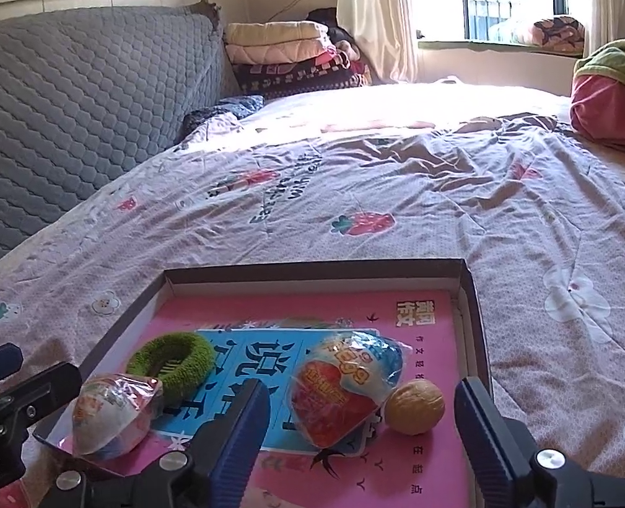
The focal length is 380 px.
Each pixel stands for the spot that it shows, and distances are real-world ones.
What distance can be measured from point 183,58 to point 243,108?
34.4 centimetres

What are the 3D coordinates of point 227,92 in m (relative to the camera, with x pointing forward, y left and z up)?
(1.693, 0.428, 0.776)

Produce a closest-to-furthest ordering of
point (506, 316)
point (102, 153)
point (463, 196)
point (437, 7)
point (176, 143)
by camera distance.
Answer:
point (506, 316), point (463, 196), point (102, 153), point (176, 143), point (437, 7)

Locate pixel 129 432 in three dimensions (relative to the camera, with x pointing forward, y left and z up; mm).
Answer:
(200, 119, -107)

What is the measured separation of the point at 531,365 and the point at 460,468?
99mm

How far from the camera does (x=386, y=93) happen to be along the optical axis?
1.259 m

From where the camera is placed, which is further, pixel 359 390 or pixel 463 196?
pixel 463 196

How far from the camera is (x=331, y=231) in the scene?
0.452m

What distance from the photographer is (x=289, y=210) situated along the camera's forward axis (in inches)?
20.26

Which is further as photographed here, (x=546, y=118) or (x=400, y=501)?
(x=546, y=118)

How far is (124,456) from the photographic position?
0.695 feet

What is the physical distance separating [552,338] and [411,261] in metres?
0.133

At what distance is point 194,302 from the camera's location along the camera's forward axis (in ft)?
1.222

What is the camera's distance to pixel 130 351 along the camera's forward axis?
1.050 feet

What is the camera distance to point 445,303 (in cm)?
29.3

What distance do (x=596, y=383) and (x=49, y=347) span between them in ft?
1.591

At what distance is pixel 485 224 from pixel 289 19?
2569 millimetres

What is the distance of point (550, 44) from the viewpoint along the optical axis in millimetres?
2059

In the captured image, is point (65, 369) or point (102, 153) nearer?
point (65, 369)

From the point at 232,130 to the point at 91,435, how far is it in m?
0.948

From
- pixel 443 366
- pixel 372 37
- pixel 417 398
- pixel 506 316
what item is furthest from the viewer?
pixel 372 37

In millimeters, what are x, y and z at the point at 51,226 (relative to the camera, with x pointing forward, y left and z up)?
(708, 590, 75)

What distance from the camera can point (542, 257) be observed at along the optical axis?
0.324 meters
